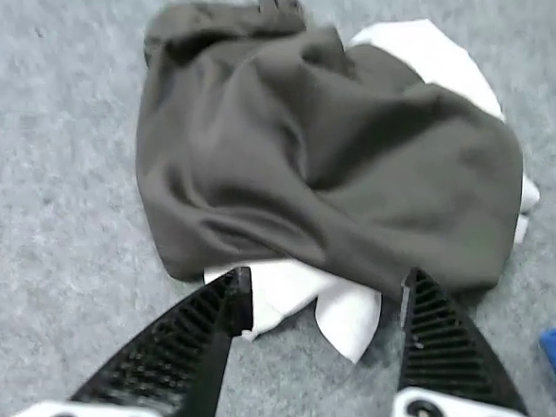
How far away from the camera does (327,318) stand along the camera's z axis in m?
0.238

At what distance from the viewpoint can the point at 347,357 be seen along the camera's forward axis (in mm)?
233

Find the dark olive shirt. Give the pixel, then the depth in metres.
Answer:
(308,167), 0.246 metres

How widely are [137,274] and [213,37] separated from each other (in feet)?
0.558

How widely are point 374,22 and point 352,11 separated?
0.019m

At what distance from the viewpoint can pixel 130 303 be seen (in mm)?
265

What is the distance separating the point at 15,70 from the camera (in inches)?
13.28

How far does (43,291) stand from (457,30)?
32.6 centimetres

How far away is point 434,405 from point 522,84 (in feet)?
0.875

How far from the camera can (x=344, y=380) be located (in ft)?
0.774

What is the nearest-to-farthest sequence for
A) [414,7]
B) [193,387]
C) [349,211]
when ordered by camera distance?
[193,387]
[349,211]
[414,7]

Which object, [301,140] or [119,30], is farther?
[119,30]

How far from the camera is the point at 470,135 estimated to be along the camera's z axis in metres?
0.246

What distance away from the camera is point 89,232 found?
284 mm

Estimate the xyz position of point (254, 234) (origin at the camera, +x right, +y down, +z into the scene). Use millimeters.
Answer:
(-13, 14, 241)

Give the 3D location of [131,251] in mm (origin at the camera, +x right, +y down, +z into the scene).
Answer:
(-95, 28, 277)

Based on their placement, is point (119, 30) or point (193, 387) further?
point (119, 30)

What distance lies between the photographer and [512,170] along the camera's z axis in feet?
0.792
